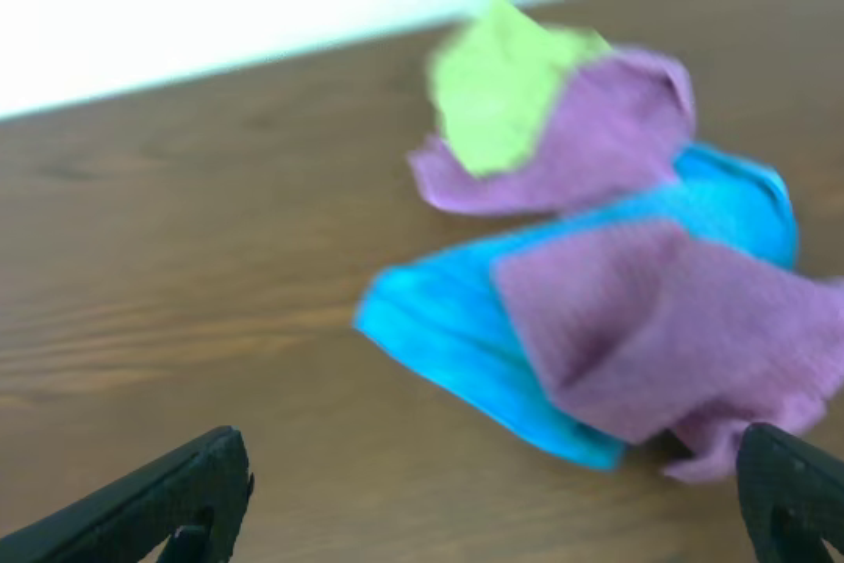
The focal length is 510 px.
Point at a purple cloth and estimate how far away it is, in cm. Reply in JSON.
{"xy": [685, 341], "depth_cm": 24.2}
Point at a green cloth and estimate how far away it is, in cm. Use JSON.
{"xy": [508, 60], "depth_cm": 42.0}
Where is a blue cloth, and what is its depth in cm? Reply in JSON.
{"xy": [432, 315], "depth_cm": 34.7}
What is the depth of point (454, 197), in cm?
38.3
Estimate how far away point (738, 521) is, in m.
0.270
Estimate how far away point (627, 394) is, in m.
0.245
